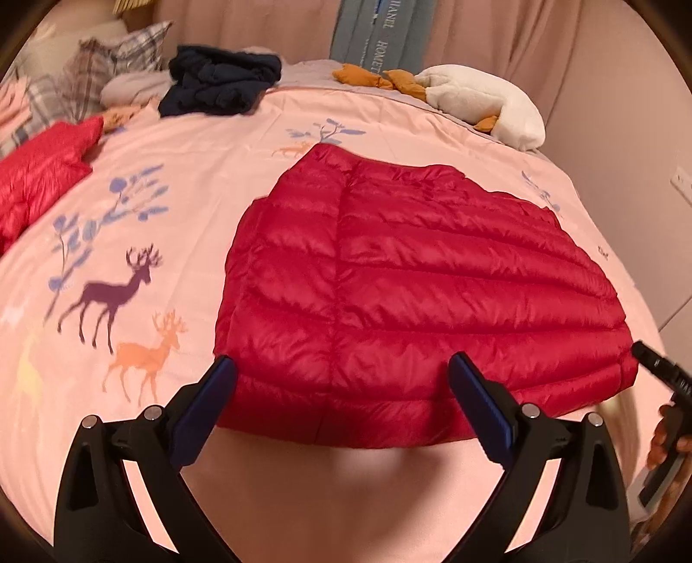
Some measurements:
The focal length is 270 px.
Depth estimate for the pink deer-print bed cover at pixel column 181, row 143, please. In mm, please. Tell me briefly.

It's 370mm away.

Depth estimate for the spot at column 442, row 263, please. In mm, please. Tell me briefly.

It's 146mm away.

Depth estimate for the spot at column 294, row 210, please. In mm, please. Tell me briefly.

It's 164mm away.

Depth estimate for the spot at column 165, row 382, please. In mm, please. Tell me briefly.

It's 134mm away.

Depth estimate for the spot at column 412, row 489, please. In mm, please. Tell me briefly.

It's 119mm away.

